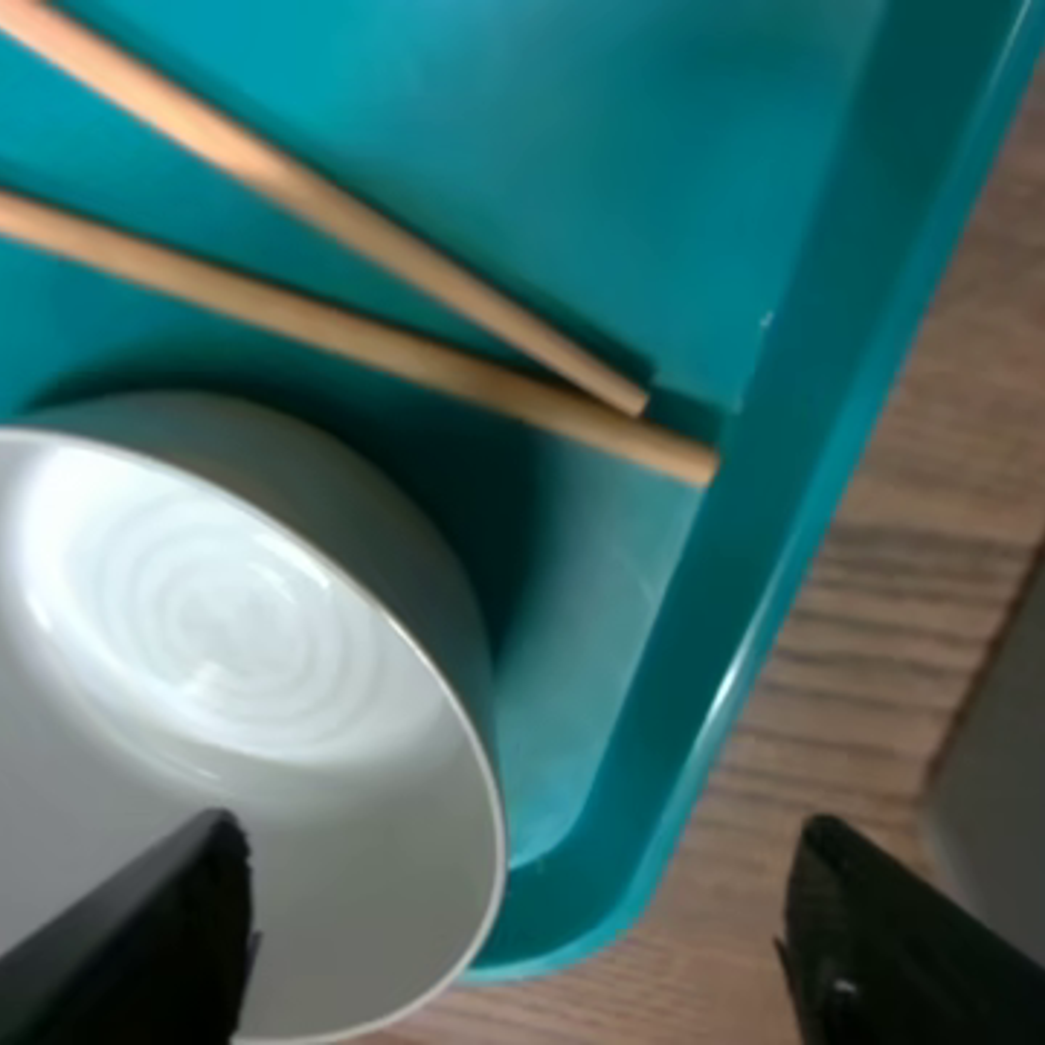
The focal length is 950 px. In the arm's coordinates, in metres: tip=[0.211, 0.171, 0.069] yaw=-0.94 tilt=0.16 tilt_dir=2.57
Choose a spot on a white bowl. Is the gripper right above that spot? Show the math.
White bowl: pixel (111, 622)
Where the gripper would land: (580, 524)
Offset right in the image ≈ -0.090 m
Offset up in the image ≈ -0.028 m
Image right, in the arm's axes = (cos(yaw), sin(yaw)) = (cos(-0.94), sin(-0.94)) = (0.590, -0.808)
Image up, in the arm's axes = (-sin(yaw), cos(yaw)) = (0.808, 0.590)
Move = offset right × image right + offset up × image up = -0.090 × (0.590, -0.808) + (-0.028) × (0.808, 0.590) = (-0.076, 0.056) m
New position = tip + move = (0.211, 0.171) + (-0.076, 0.056) = (0.135, 0.227) m
Length of the move = √((-0.076)² + 0.056²) = 0.094 m
Lined up (within 0.02 m)? 0.094 ≥ 0.02, so no
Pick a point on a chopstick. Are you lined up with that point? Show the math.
Chopstick: pixel (285, 314)
Where the gripper would land: (580, 524)
Offset right in the image ≈ -0.048 m
Offset up in the image ≈ 0.034 m
Image right, in the arm's axes = (cos(yaw), sin(yaw)) = (cos(-0.94), sin(-0.94)) = (0.590, -0.808)
Image up, in the arm's axes = (-sin(yaw), cos(yaw)) = (0.808, 0.590)
Move = offset right × image right + offset up × image up = -0.048 × (0.590, -0.808) + 0.034 × (0.808, 0.590) = (-0.001, 0.059) m
New position = tip + move = (0.211, 0.171) + (-0.001, 0.059) = (0.210, 0.230) m
Length of the move = √((-0.001)² + 0.059²) = 0.059 m
Lined up (within 0.02 m)? 0.059 ≥ 0.02, so no
